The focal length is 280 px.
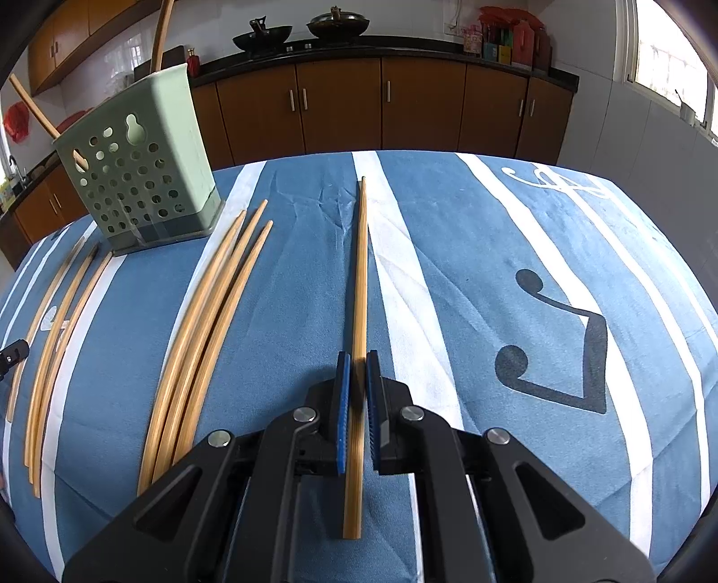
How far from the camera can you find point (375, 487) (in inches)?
3.64

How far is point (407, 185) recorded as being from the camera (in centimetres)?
24.3

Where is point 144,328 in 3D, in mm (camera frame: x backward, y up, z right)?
(-144, -25, -143)

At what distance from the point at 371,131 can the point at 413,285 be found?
1266mm

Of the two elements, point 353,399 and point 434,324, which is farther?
point 434,324

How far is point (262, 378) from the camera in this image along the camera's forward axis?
0.412 feet

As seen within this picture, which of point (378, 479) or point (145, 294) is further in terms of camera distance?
point (145, 294)

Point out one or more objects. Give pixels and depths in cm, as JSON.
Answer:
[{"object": "holder", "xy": [144, 166], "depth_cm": 14.4}]

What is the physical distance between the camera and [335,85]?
38.35 inches

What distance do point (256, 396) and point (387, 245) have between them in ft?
0.414

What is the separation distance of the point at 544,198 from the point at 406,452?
0.974 feet

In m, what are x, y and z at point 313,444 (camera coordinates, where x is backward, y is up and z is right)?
(-0.071, -0.044, -0.013)

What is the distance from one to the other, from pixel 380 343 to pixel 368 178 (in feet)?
0.581

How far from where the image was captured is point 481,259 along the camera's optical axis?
0.581ft

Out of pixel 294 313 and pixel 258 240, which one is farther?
pixel 258 240

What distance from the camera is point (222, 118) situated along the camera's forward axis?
1.002m

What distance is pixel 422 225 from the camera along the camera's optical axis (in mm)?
202

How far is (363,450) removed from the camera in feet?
0.338
